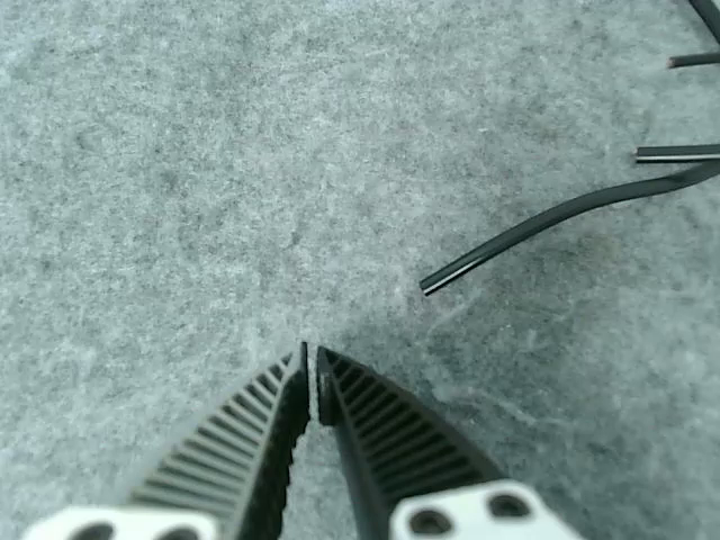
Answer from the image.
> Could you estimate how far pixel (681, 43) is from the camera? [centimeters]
18.4
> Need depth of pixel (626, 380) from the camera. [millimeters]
151
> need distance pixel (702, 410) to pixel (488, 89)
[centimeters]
12.2
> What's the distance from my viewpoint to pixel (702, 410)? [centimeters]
14.8
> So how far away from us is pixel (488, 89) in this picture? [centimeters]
18.0
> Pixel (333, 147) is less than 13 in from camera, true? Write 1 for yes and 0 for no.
1
